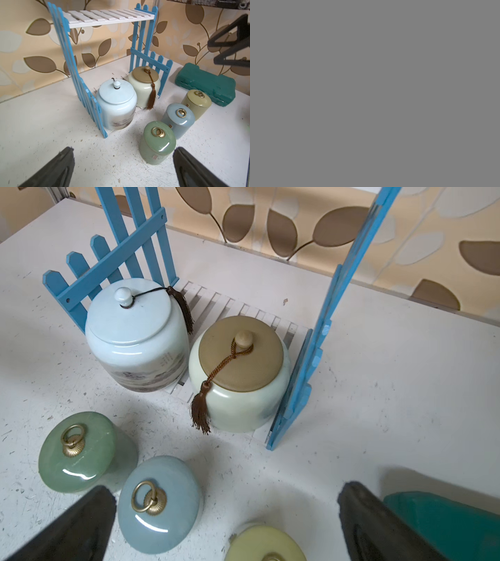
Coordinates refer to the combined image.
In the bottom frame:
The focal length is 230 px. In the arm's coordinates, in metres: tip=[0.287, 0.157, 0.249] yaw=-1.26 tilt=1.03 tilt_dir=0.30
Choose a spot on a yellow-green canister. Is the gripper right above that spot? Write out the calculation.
Yellow-green canister: pixel (267, 554)
Spot straight below the gripper: (221, 517)
Offset right in the picture ≈ 0.039 m
Offset up in the picture ≈ -0.028 m
Picture right, in the arm's axes = (cos(yaw), sin(yaw)) = (cos(-1.26), sin(-1.26)) = (0.306, -0.952)
Picture up, in the arm's axes = (-sin(yaw), cos(yaw)) = (0.952, 0.306)
Move = offset right × picture right + offset up × picture up = 0.039 × (0.306, -0.952) + (-0.028) × (0.952, 0.306) = (-0.015, -0.046) m
Goal = tip + move = (0.287, 0.157) + (-0.015, -0.046) = (0.272, 0.111) m
Distance to move = √((-0.015)² + (-0.046)²) = 0.048 m
Lined up (within 0.02 m)? 0.048 ≥ 0.02, so no
